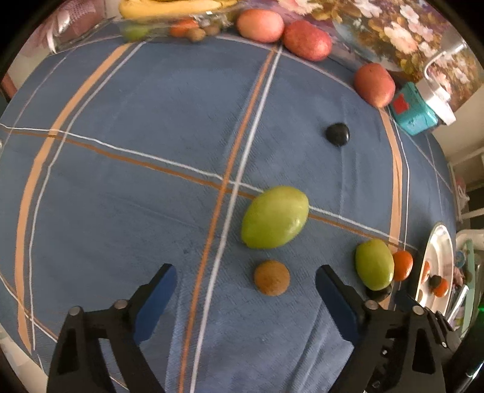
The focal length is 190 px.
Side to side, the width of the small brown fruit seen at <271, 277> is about 1.1 inches.
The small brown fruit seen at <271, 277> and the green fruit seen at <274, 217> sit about 1.7 inches from each other.
